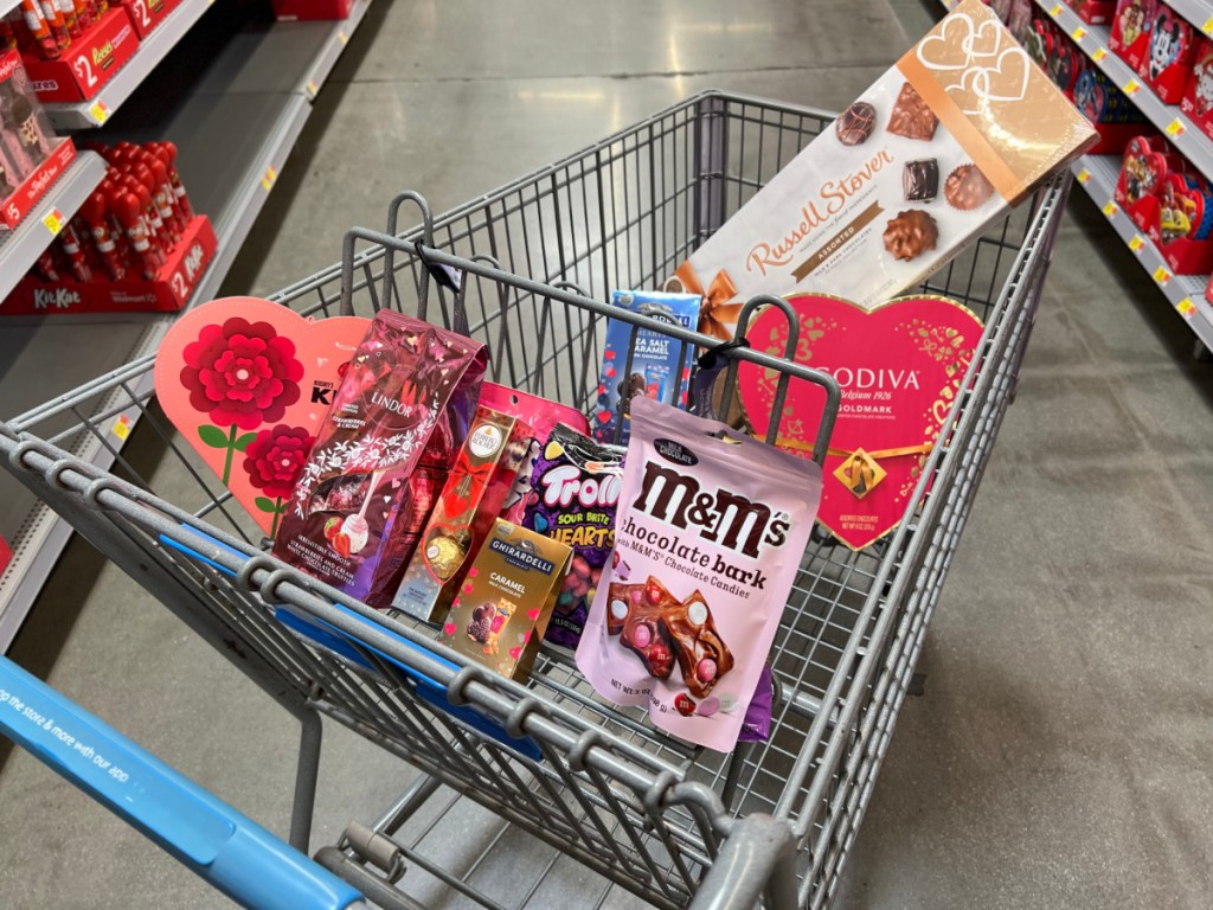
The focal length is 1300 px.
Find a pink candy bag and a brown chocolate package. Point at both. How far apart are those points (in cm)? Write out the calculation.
Pink candy bag: at (697, 571), depth ≈ 83.6 cm
Brown chocolate package: at (383, 457), depth ≈ 90.9 cm
Gap across the image ≈ 22.7 cm
Depth gap = 90.9 − 83.6 = 7.3 cm
Total distance = √(gap across the image² + depth gap²) = √(22.7² + 7.3²) = 23.8 cm
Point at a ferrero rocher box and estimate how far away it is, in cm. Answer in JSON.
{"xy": [462, 513], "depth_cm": 91.1}
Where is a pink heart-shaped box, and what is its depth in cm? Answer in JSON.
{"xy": [875, 398], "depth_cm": 101.9}
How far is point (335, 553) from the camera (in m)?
0.903
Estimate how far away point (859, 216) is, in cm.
113.6
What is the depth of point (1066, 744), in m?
1.343
